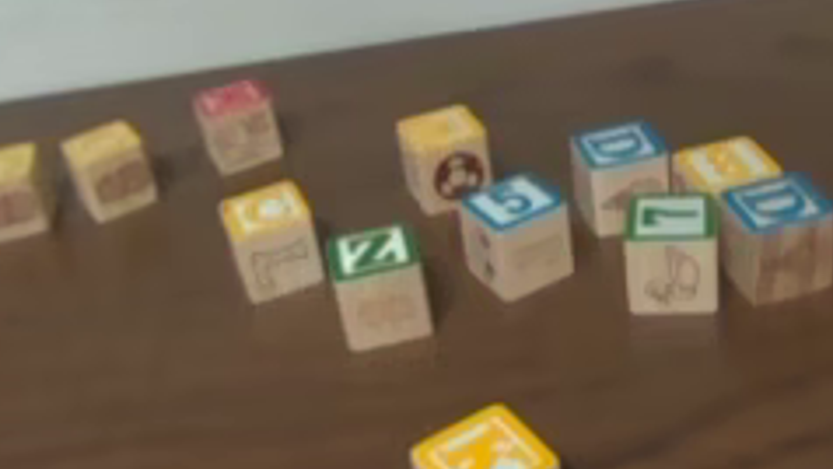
> 60 mm wide hole, the cube located at (512, 211) pass or not
yes
> Estimate how far from the lens the cube located at (512, 211) is. I need it in millimeters. Leave out the unit.
400
